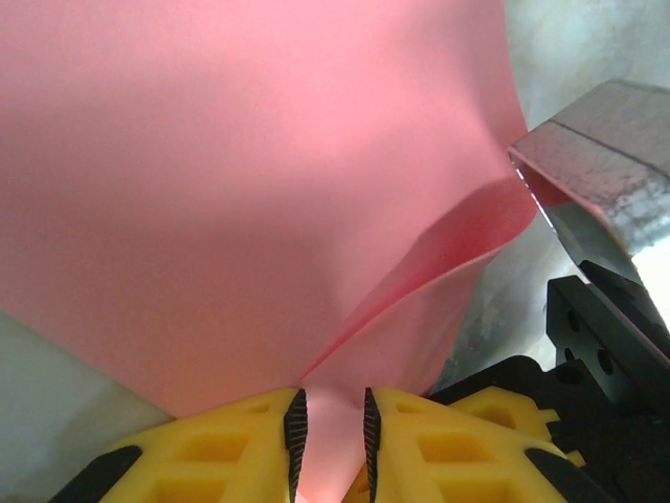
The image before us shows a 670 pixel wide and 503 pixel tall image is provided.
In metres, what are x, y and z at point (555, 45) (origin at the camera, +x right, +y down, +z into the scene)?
(0.062, -0.057, 0.111)

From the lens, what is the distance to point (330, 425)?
103 mm

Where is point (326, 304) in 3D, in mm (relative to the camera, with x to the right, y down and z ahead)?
(0, 11, 89)

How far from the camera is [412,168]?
91 millimetres

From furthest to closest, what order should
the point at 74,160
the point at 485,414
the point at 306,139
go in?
the point at 485,414 > the point at 306,139 > the point at 74,160

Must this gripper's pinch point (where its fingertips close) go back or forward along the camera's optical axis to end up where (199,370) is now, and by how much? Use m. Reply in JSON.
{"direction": "back", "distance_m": 0.019}

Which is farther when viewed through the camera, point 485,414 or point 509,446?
point 485,414

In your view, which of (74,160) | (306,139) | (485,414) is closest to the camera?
(74,160)

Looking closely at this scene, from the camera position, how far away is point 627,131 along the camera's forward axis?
0.064 meters

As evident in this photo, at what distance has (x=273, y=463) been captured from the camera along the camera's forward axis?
0.070 m

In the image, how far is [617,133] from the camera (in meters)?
0.065

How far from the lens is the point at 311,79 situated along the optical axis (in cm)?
6.9

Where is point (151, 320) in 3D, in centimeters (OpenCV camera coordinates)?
(-2.8, 1.0, 6.6)

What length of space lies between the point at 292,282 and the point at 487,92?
66 millimetres

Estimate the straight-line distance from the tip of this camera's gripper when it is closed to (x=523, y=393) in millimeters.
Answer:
51

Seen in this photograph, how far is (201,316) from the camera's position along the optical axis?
71 millimetres

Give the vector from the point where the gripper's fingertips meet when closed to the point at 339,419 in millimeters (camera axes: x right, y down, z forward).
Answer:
(2, 8, 11)

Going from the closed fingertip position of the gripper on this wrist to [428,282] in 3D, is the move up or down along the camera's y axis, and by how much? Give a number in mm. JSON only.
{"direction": "up", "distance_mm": 27}

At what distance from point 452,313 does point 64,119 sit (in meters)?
0.106

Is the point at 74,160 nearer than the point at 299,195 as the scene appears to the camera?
Yes

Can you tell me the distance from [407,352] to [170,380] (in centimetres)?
6.6

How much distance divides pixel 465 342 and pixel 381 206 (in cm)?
6.7

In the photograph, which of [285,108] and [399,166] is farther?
[399,166]

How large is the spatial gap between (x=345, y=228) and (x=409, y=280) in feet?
0.093

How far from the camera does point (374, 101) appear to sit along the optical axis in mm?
79

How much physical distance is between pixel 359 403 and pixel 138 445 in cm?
5.8

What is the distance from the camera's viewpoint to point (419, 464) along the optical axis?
60mm
